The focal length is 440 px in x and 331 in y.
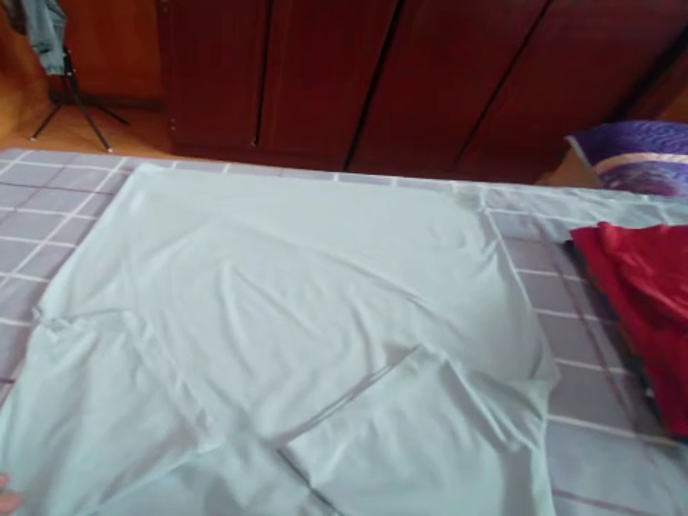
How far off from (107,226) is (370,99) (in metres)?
1.370

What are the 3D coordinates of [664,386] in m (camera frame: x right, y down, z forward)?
(0.210, 0.115, 0.393)

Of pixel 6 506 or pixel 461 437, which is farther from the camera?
pixel 461 437

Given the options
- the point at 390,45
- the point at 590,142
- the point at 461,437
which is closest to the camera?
the point at 461,437

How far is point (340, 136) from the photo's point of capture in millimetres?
1716

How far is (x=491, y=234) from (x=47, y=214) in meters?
0.498

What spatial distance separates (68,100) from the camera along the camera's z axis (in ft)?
5.198

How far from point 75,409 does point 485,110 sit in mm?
1670

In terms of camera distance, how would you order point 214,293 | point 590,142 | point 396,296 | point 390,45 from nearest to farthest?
point 214,293 → point 396,296 → point 590,142 → point 390,45

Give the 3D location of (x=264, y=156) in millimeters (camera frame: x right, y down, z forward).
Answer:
(-317, -550, 1768)

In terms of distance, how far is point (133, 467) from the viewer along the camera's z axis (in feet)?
0.890

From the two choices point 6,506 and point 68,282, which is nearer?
point 6,506

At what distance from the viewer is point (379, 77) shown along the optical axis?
1517 millimetres

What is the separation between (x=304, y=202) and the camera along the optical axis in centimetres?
52.8

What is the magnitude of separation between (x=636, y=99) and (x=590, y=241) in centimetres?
132.6

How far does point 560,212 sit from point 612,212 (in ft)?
0.189

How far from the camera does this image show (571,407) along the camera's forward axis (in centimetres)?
38.3

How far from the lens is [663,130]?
3.970 feet

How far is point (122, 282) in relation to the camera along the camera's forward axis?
0.385 metres

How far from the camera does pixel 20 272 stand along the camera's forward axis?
37.0cm

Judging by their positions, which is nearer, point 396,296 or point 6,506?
point 6,506

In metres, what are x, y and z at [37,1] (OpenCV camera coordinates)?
(-0.978, -1.125, 1.171)

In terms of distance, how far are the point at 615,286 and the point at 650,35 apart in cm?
132.0
